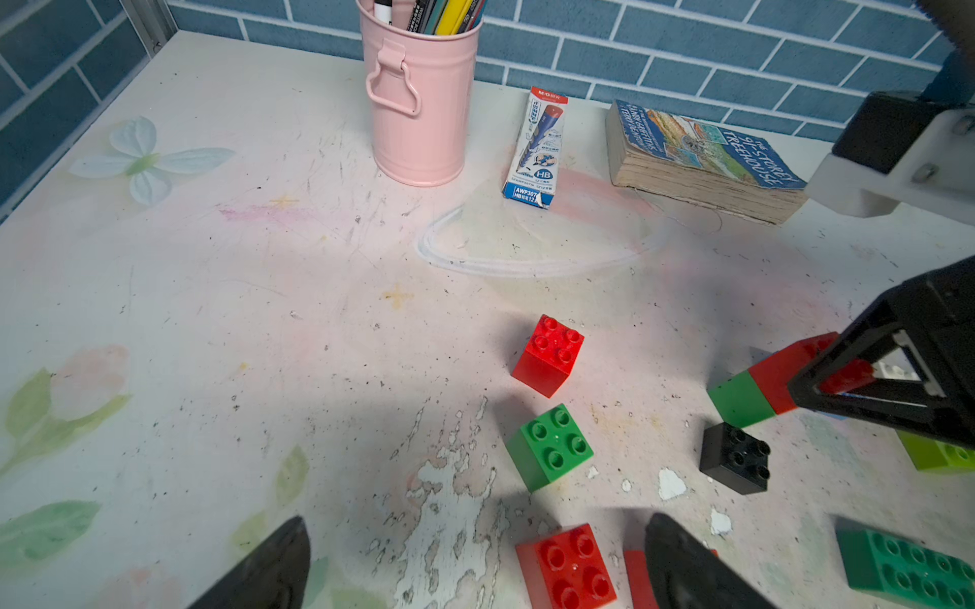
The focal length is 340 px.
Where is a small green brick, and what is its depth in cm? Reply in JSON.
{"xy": [546, 447], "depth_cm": 19.1}
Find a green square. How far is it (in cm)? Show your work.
Pixel: (743, 407)
Edges: (720, 414), (761, 392)
Size in the image = √((761 − 720)² + (414 − 392)²) = 47 px
Actual size ≈ 3.3 cm
Depth = focal length × actual size ÷ size in the image = 340 × 3.3 ÷ 47 = 23.9 cm
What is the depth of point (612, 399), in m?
0.255
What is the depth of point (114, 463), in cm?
19.5
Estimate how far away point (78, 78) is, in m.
0.364
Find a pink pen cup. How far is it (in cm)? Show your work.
Pixel: (418, 68)
Edges: (367, 93), (470, 93)
Size in the image = 470 − 367 = 103 px
Actual size ≈ 8.5 cm
Depth = focal length × actual size ÷ size in the image = 340 × 8.5 ÷ 103 = 28.1 cm
